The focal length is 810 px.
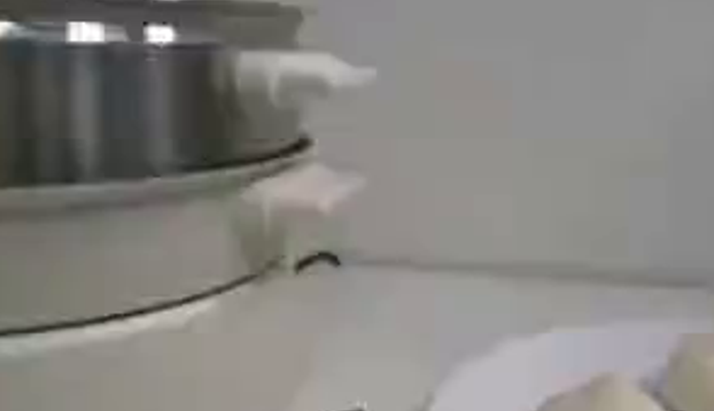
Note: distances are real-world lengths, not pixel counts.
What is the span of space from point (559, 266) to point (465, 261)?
88 mm

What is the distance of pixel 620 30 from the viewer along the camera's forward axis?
682 millimetres

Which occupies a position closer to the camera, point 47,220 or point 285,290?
point 47,220

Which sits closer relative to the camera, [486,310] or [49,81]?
[49,81]

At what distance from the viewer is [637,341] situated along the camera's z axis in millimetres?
490

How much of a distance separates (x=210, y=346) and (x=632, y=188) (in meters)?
0.45

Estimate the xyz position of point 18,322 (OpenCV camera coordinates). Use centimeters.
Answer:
(-13.1, 4.6, 33.8)

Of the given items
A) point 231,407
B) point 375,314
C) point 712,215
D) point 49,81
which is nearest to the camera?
point 49,81

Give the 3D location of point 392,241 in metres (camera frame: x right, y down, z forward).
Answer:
(0.036, 0.035, 0.764)

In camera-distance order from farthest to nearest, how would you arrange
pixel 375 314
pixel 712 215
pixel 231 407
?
pixel 712 215 > pixel 375 314 > pixel 231 407

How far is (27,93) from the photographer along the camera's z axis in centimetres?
31.5

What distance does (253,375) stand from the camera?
41.4 cm

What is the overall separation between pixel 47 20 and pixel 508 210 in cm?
48.9

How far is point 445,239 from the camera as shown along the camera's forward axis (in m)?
0.75

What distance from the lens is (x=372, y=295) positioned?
65.1 cm

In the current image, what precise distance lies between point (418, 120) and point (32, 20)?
0.46m

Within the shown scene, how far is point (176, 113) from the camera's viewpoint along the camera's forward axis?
35.1 centimetres

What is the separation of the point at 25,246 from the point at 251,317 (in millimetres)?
113

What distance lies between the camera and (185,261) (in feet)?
1.22

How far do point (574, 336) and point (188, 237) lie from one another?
0.25 m

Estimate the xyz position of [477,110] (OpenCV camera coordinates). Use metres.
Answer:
(0.111, -0.085, 0.728)

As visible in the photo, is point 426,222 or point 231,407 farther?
point 426,222

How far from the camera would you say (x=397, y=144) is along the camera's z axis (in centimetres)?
75.2
